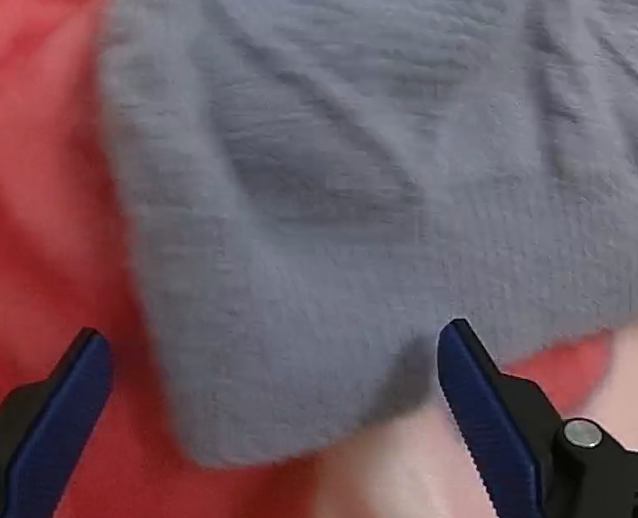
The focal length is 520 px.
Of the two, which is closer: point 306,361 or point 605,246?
point 306,361

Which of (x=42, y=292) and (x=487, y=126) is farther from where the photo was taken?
(x=487, y=126)

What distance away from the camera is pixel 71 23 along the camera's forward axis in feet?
0.38

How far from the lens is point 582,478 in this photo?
0.216 ft

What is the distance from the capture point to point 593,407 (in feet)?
0.47

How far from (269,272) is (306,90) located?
1.69 inches

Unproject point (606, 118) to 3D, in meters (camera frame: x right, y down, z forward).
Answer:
(0.097, -0.044, 0.147)

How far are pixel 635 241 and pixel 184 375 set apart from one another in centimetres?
14.3

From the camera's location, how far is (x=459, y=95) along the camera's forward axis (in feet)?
0.43

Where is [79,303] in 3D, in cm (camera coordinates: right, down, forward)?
(-5.5, 1.1, 11.0)

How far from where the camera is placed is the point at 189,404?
11.1 centimetres

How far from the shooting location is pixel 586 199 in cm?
14.2

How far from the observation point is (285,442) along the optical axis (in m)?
0.11

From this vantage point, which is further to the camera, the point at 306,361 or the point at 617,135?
the point at 617,135

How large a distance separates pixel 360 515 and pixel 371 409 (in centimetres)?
3.2

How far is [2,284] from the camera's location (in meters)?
0.10

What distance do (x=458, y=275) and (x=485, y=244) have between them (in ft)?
0.04

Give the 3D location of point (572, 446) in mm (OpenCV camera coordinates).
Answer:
(41, 31, 72)

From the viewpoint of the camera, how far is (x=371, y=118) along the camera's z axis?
121 millimetres

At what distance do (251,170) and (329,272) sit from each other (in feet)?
0.10

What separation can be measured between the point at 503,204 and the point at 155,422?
0.347ft
